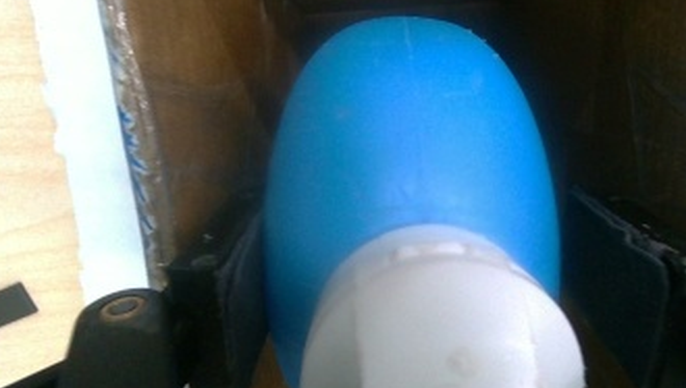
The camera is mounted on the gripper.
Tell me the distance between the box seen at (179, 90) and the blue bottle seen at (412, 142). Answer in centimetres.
About 4.3cm
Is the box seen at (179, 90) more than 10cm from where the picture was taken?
No
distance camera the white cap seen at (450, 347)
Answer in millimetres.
About 53mm
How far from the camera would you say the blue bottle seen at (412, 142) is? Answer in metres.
About 0.076m
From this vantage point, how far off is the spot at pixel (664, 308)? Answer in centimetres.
About 6.4cm
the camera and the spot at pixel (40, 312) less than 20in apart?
Yes
